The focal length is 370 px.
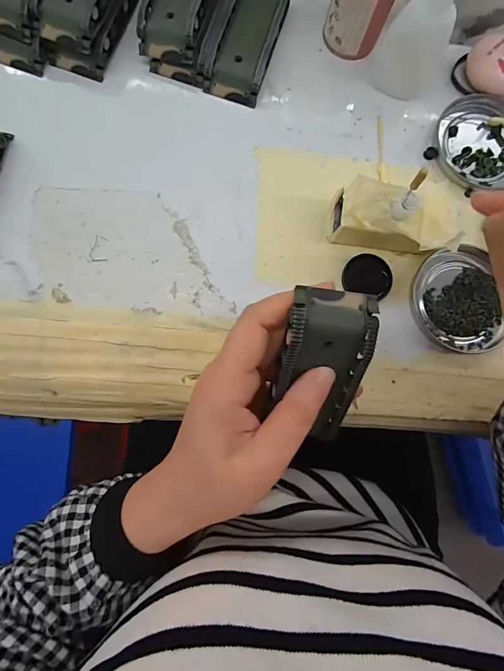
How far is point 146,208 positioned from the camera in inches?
10.68

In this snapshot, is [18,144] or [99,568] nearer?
[99,568]

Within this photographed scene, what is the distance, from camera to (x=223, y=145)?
282 millimetres

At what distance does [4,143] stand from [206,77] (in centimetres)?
15.7

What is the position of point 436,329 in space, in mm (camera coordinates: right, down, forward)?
(136, -5, 271)

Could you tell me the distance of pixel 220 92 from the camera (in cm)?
28.1

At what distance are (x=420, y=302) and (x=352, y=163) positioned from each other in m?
0.12

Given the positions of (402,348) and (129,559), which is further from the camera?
(402,348)

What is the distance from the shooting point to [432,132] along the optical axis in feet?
0.94

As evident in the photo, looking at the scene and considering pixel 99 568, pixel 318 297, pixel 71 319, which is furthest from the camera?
pixel 71 319

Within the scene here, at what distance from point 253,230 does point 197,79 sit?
0.13 meters

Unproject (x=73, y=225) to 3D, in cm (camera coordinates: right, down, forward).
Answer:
(-12.9, -8.1, 26.6)

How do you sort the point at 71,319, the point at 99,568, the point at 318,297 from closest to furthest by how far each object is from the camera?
the point at 318,297 → the point at 99,568 → the point at 71,319

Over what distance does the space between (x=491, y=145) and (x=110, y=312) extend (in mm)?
325

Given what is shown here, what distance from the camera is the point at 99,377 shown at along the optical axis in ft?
0.82

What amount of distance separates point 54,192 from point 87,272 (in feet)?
0.22

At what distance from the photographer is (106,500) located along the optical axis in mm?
243

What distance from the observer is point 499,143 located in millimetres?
292

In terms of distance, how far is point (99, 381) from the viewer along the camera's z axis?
252 millimetres

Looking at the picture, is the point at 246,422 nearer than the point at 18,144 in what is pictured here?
Yes

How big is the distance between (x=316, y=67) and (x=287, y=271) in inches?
6.83

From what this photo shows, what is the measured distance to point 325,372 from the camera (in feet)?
0.63

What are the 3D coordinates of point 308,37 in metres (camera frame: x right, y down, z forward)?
(0.047, -0.246, 0.293)
